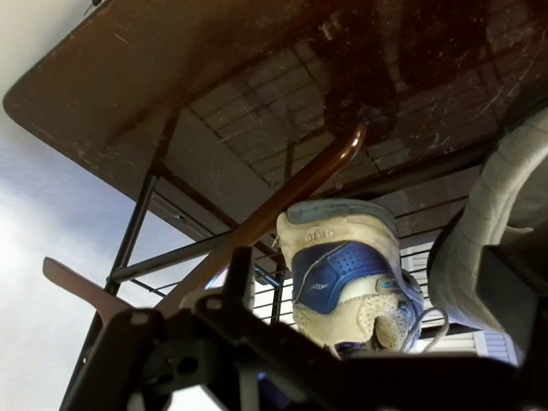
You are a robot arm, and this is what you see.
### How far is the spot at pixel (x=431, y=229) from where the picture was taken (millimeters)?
From the viewpoint of this photo, the spot at pixel (x=431, y=229) is 337mm away.

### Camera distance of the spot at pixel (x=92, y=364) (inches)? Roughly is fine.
Along the camera's viewing axis, the spot at pixel (x=92, y=364) is 4in out.

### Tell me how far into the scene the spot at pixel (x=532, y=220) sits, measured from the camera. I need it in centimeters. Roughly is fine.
The spot at pixel (x=532, y=220) sits 27cm from the camera.

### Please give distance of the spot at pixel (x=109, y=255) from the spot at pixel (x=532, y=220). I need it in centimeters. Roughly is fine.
The actual distance between the spot at pixel (x=109, y=255) and the spot at pixel (x=532, y=220) is close to 75cm.

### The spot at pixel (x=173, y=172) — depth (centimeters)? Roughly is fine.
The spot at pixel (x=173, y=172) appears at a camera distance of 54cm.

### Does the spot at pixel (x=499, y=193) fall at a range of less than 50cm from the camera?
Yes

